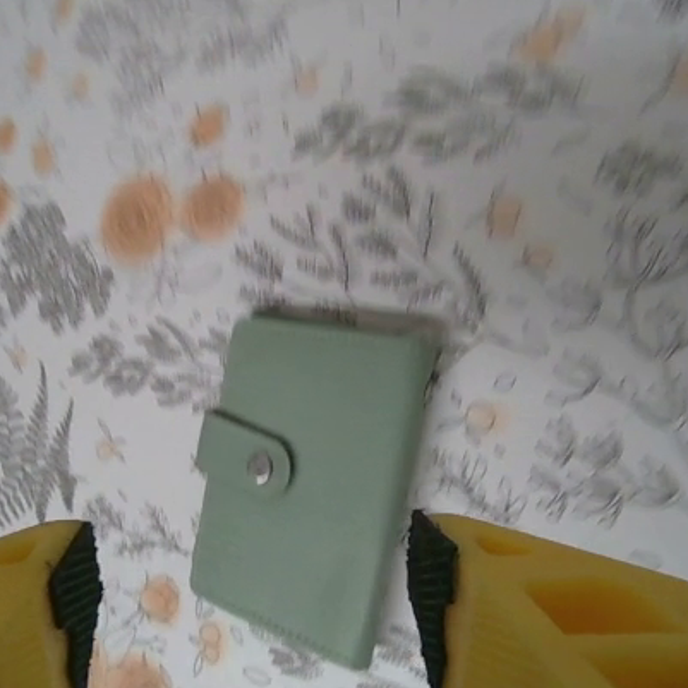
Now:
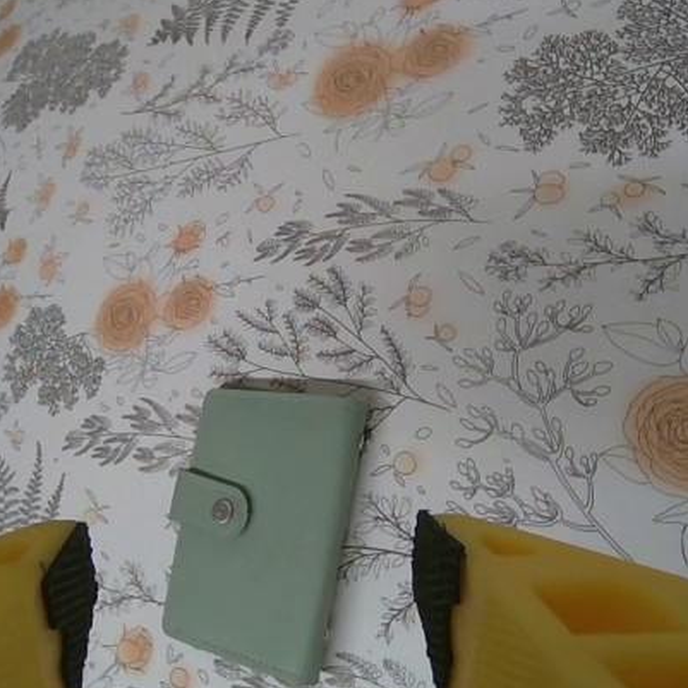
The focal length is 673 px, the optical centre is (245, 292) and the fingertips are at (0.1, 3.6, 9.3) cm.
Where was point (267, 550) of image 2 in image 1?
[313, 512]
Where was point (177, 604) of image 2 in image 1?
[206, 566]
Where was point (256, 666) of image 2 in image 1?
[300, 642]
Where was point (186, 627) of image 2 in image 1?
[217, 589]
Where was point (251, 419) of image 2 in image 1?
[292, 360]
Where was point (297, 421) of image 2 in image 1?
[349, 366]
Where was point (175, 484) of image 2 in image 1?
[202, 425]
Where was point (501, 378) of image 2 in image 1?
[610, 320]
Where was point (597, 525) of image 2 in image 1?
out of view
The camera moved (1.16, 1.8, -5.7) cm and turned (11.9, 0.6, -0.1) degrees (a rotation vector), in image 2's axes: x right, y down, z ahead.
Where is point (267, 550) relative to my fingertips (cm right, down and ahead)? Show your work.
In image 1: (313, 512)
Lens distortion: small
With the camera's turn undone = (313, 512) rotated by (-11.9, -0.6, 0.1) degrees = (312, 680)
Disparity in y = 680 − 550 = 130 px
Pixels from centre = 680 − 292 = 388 px
Depth = (focal length × move down − pixels from centre × move ahead) ÷ disparity = (673 × 1.8 − 388 × (-5.7)) ÷ 130 = (1211.4 − (-2211.6)) ÷ 130 = 3423 ÷ 130 = 26.3 cm
Right of the camera = (x − centre x) × depth ÷ focal length = (267 − 245) × 26.3 ÷ 673 = 0.9 cm
Down from the camera = (y − centre y) × depth ÷ focal length = (550 − 292) × 26.3 ÷ 673 = 10.1 cm
From the fingertips = (right, down, depth) − fingertips = (0.9, 10.1, 26.3) − (0.1, 3.6, 9.3) = (0.8, 6.5, 17.0) cm
Between the fingers? no
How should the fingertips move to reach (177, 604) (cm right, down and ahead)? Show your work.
In image 1: (206, 566)
Lens distortion: small
With the camera's turn undone = (206, 566) rotated by (-11.9, -0.6, 0.1) degrees = (193, 747)
Disparity in y = 747 − 604 = 143 px
Pixels from centre = 747 − 292 = 455 px
Depth = (focal length × move down − pixels from centre × move ahead) ÷ disparity = (673 × 1.8 − 455 × (-5.7)) ÷ 143 = (1211.4 − (-2593.5)) ÷ 143 = 3804.9 ÷ 143 = 26.6 cm
Right of the camera = (x − centre x) × depth ÷ focal length = (177 − 245) × 26.6 ÷ 673 = -2.7 cm
Down from the camera = (y − centre y) × depth ÷ focal length = (604 − 292) × 26.6 ÷ 673 = 12.3 cm
From the fingertips = (right, down, depth) − fingertips = (-2.7, 12.3, 26.6) − (0.1, 3.6, 9.3) = (-2.8, 8.7, 17.3) cm
Between the fingers? no
